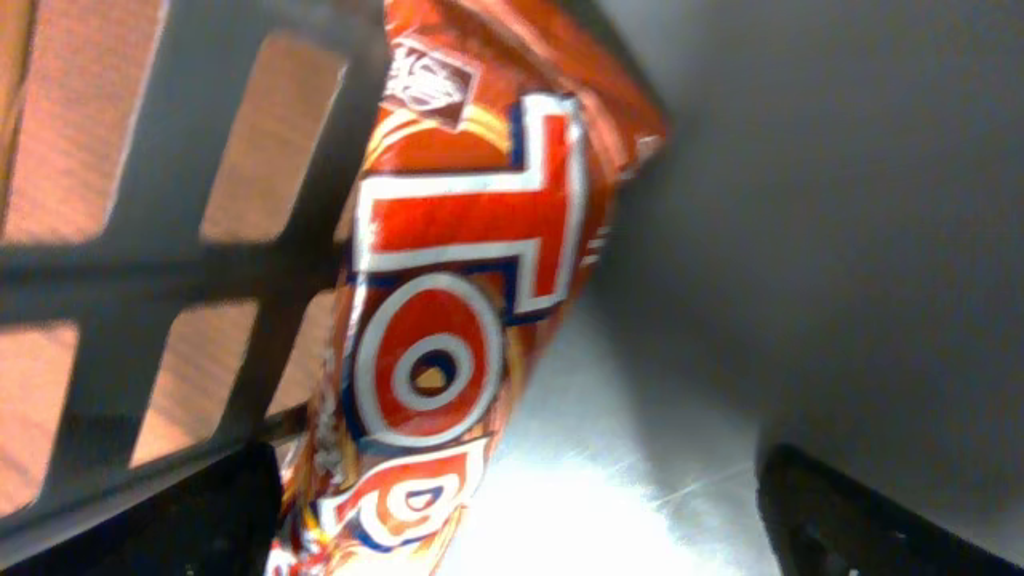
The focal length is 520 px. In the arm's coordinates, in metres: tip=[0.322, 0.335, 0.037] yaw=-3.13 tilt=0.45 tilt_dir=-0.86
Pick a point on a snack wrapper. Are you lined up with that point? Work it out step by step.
Snack wrapper: at (520, 125)
Spot straight below the gripper: (534, 438)
Offset right in the picture ≈ 0.004 m
Offset up in the picture ≈ 0.059 m
Picture right, in the arm's axes = (cos(yaw), sin(yaw)) = (cos(-3.13), sin(-3.13)) = (-1.000, -0.012)
Picture up, in the arm's axes = (-sin(yaw), cos(yaw)) = (0.012, -1.000)
Move = offset right · picture right + offset up · picture up = 0.004 · (-1.000, -0.012) + 0.059 · (0.012, -1.000) = (-0.003, -0.059) m
New position = tip + move = (0.322, 0.335) + (-0.003, -0.059) = (0.319, 0.276) m
Length of the move = √((-0.003)² + (-0.059)²) = 0.059 m
Lined up (within 0.02 m)? 0.059 ≥ 0.02, so no
